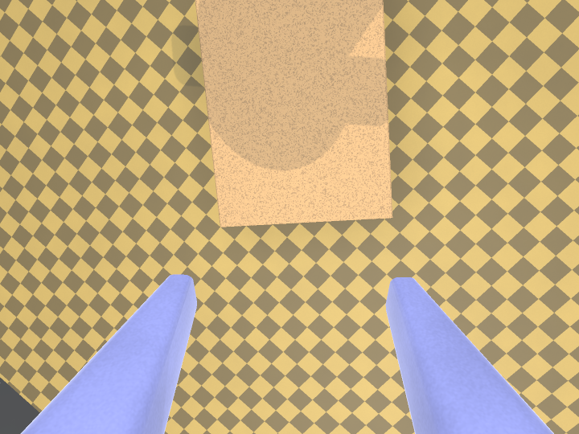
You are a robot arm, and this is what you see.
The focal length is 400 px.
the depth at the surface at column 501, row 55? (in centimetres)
25.3
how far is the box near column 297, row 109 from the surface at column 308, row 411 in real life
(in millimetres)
230
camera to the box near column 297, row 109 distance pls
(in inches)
9.6
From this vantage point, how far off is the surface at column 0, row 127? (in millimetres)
317
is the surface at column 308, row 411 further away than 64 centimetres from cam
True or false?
False.
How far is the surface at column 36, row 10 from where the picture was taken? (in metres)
0.297
